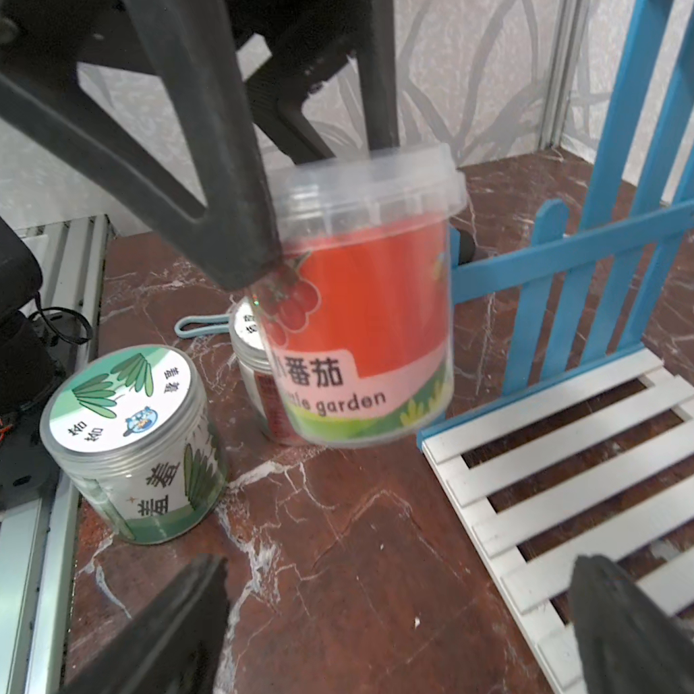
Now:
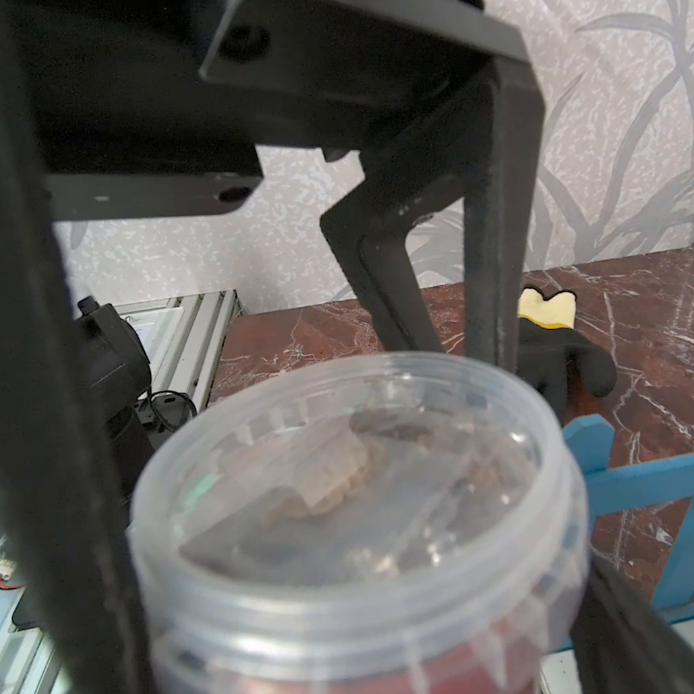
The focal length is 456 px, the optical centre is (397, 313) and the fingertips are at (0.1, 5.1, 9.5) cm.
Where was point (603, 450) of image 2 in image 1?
[458, 249]
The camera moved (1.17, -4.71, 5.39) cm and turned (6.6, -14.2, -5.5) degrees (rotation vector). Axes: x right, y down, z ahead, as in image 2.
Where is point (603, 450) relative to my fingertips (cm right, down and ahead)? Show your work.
Same point in image 1: (458, 249)
Lens distortion: small, but non-square pixels can throw off triangulation
Depth by eye ≈ 17.6 cm
Right of the camera ≈ 8.0 cm
Down from the camera ≈ 5.0 cm
From the fingertips = (right, down, depth) − fingertips = (8.0, 5.0, 17.6) − (0.1, 5.1, 9.5) = (7.9, -0.1, 8.1) cm
Between the fingers? no
